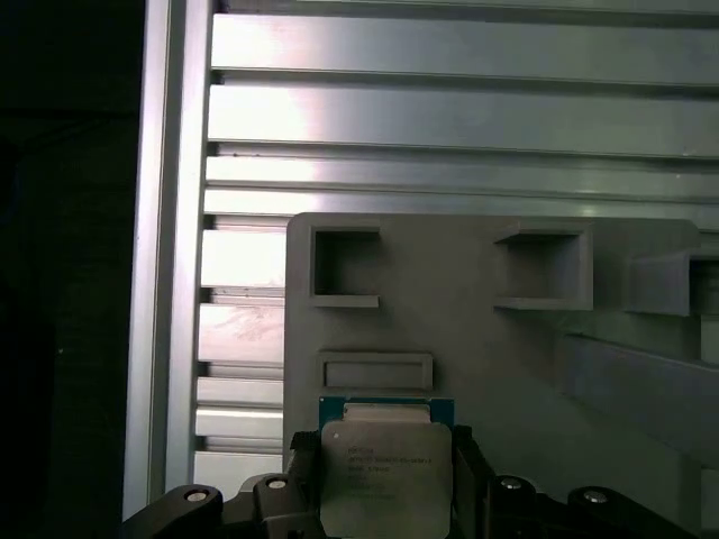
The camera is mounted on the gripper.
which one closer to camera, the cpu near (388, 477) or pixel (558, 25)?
the cpu near (388, 477)
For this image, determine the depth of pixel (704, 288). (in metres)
0.209 m
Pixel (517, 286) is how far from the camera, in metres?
0.232 m
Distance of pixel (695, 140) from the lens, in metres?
0.240 m
